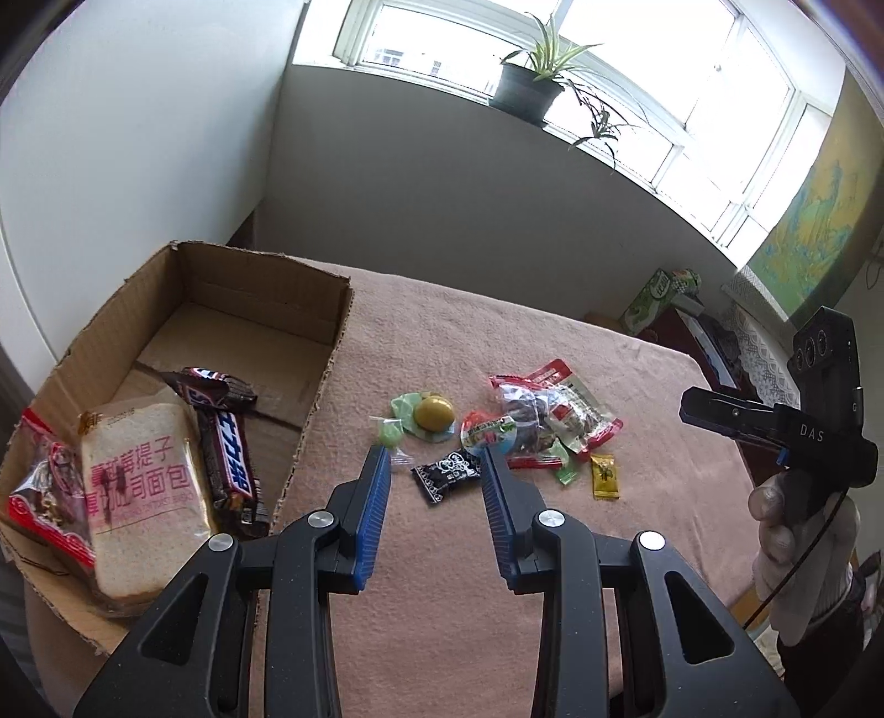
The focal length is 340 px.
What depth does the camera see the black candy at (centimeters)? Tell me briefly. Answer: 21.9 cm.
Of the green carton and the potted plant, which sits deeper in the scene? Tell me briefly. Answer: The green carton, by depth.
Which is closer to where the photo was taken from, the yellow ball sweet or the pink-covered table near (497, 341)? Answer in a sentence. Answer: The closer one is the yellow ball sweet.
